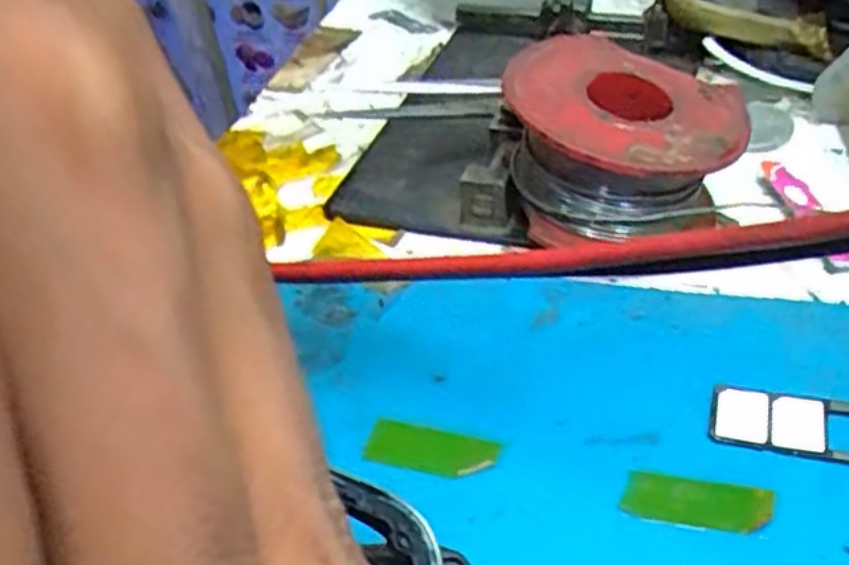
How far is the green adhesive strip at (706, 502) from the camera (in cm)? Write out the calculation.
Edges: (622, 493), (773, 514)
Real span ≈ 2.5 cm
Span in pixels = √((773 - 622)² + (514 - 493)²) = 152 px
Focal length ≈ 840 px
Depth = focal length × real span / span in pixels = 840 × 2.5 / 152 = 13.8 cm
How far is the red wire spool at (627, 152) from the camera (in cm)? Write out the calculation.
Edges: (503, 105), (746, 105)
Real span ≈ 5.2 cm
Span in pixels = 746 - 503 = 243 px
Depth = focal length × real span / span in pixels = 840 × 5.2 / 243 = 18.0 cm
